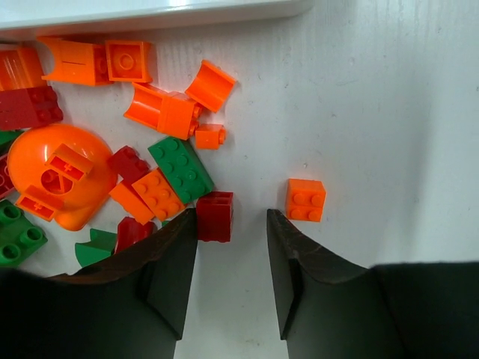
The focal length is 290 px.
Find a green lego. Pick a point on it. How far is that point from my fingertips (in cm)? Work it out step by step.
Where the fingertips would meet: pixel (230, 215), depth ≈ 14.9 cm
Green lego: pixel (175, 156), depth ≈ 13.2 cm
Forward = object depth - fingertip depth = 13.2 - 14.9 = -1.7 cm
Right of the fingertips ≈ -2.4 cm
Down from the fingertips ≈ -2.8 cm
Total distance = √(forward² + right² + down²) = √((-1.7)² + (-2.4)² + (-2.8)²) = 4.1 cm
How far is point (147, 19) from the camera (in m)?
0.092
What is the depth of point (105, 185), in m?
0.142
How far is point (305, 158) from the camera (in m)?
0.137
